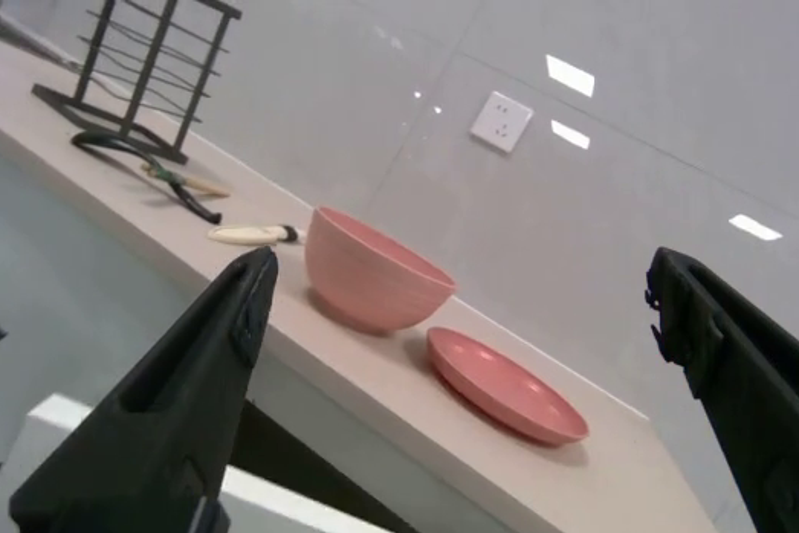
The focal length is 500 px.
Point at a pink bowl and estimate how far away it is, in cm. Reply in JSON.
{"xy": [382, 289], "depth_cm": 38.1}
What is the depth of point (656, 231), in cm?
79.1
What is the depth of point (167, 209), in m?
0.428
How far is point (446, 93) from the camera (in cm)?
90.5
